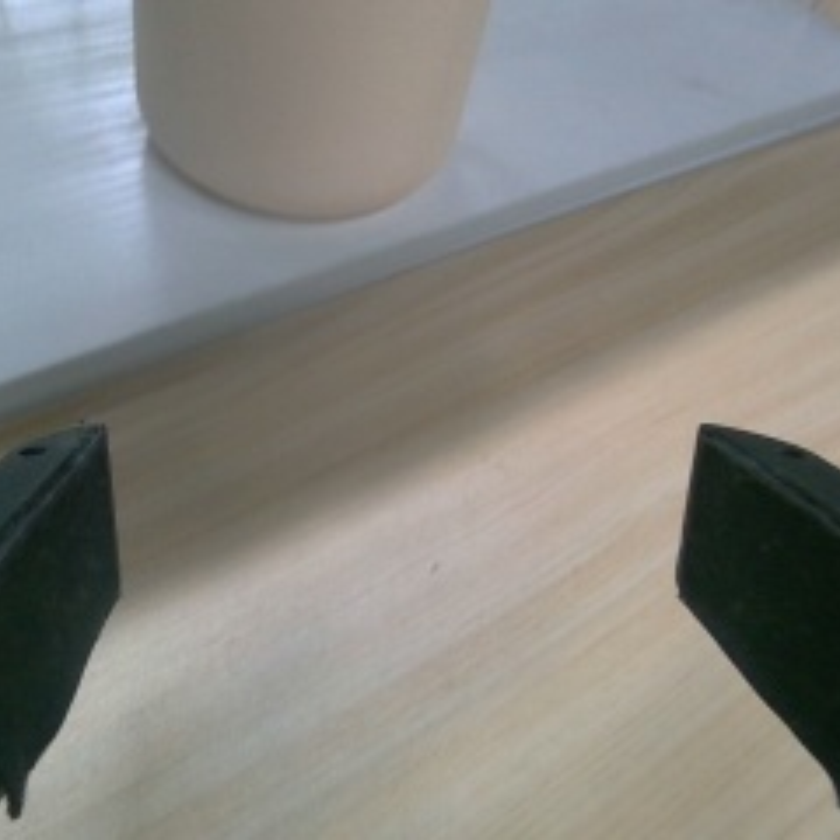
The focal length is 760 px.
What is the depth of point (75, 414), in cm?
17.0
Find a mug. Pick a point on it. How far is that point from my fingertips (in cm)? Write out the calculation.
Where the fingertips would meet: pixel (387, 470), depth ≈ 11.4 cm
Mug: pixel (309, 96), depth ≈ 16.2 cm
Forward = object depth − fingertip depth = 16.2 − 11.4 = 4.8 cm
Right of the fingertips ≈ -1.2 cm
Down from the fingertips ≈ -7.7 cm
Total distance = √(forward² + right² + down²) = √(4.8² + (-1.2)² + (-7.7)²) = 9.2 cm
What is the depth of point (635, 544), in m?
0.170
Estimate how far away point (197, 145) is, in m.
0.181
